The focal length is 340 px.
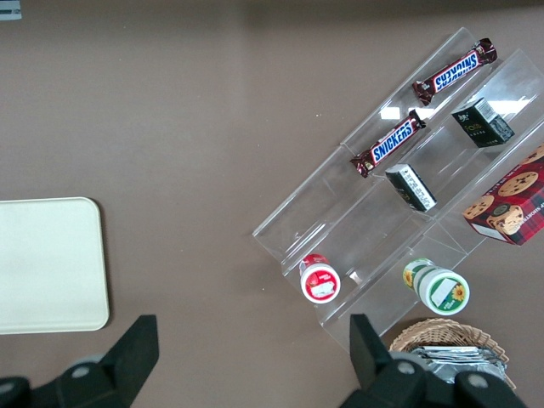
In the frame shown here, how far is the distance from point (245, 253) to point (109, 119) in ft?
1.131

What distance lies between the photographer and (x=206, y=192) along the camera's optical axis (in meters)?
0.619

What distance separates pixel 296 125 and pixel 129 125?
0.300 meters

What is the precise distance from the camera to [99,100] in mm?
605

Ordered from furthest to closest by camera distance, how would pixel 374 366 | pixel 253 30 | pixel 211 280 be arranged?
pixel 211 280 > pixel 253 30 > pixel 374 366

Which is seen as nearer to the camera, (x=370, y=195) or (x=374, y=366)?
(x=374, y=366)

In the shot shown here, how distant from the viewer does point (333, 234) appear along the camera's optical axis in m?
0.620

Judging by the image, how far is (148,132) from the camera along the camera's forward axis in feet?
2.000

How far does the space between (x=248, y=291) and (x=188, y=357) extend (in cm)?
17.4

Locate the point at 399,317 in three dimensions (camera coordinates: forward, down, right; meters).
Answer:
(0.550, 0.189, 0.198)

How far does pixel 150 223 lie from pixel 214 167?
160 millimetres

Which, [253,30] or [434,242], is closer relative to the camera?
[434,242]

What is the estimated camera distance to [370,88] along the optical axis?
0.603m

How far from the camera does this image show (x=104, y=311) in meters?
0.639

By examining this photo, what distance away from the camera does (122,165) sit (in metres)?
0.616

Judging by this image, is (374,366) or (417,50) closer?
(374,366)

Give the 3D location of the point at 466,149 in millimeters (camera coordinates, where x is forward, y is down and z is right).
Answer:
(603, -93, 336)

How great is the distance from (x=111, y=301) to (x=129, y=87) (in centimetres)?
39.6

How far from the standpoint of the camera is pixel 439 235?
0.532 metres

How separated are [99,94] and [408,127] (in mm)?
532

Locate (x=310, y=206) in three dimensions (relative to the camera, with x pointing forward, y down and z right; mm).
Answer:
(620, 8, 61)

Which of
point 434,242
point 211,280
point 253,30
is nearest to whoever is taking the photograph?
point 434,242

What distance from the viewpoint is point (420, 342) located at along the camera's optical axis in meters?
0.616
